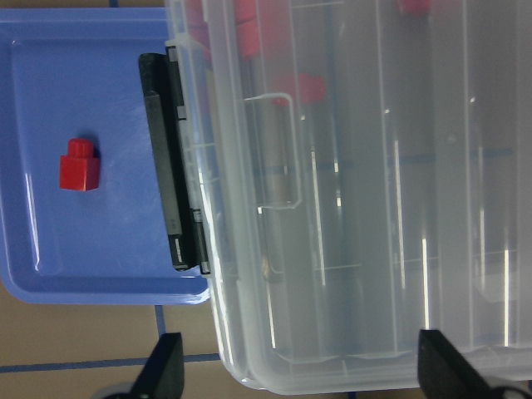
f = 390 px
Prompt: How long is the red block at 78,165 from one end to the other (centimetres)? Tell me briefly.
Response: Roughly 5.8 centimeters.

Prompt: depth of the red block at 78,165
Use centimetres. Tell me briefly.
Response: Depth: 43.0 centimeters.

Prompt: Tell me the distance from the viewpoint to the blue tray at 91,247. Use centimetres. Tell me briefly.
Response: I'd say 47.5 centimeters.

